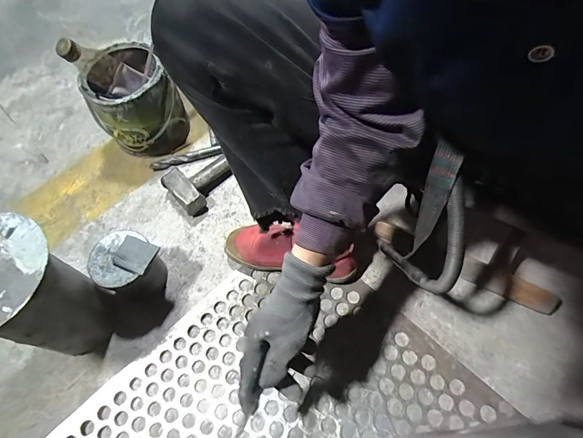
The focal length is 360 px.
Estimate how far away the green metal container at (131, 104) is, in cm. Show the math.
Opposite edges: (68, 38), (135, 155)
Actual size ~ 25.2 cm
Apparent size = sqrt((135 - 68)**2 + (155 - 38)**2) = 135 px
Distance from the camera = focal length * actual size / apparent size = 360 * 25.2 / 135 = 67.2 cm
